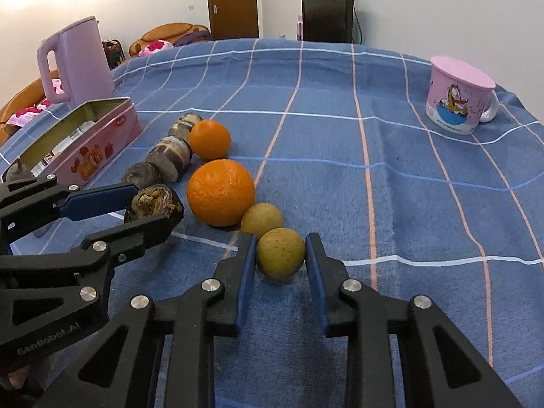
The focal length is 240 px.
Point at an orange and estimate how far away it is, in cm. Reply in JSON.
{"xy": [221, 188], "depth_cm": 14.0}
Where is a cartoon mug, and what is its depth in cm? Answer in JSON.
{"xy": [460, 91], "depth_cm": 21.1}
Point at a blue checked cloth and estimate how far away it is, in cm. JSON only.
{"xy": [475, 223], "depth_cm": 14.0}
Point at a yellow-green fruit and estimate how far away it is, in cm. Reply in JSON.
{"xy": [280, 249], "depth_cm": 10.9}
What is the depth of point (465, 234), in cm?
13.4
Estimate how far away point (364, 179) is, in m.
0.18
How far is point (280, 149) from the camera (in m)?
0.22
